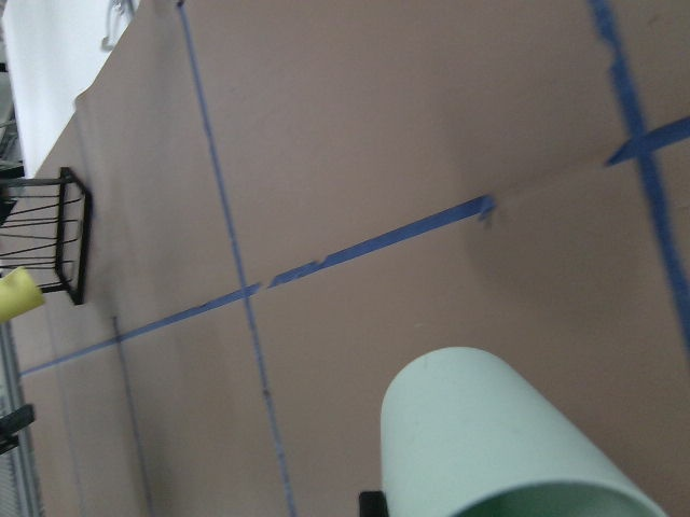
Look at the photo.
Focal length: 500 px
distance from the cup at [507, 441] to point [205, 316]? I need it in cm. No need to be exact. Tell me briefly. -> The actual distance between the cup at [507, 441] and point [205, 316] is close to 52 centimetres.
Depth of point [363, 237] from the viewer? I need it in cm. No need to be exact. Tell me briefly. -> From where the picture was taken, point [363, 237] is about 41 centimetres away.
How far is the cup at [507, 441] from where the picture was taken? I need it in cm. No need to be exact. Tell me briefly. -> Relative to the camera, the cup at [507, 441] sits at a depth of 13 centimetres.
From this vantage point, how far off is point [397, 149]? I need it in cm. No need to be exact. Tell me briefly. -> Point [397, 149] has a depth from the camera of 37 centimetres.
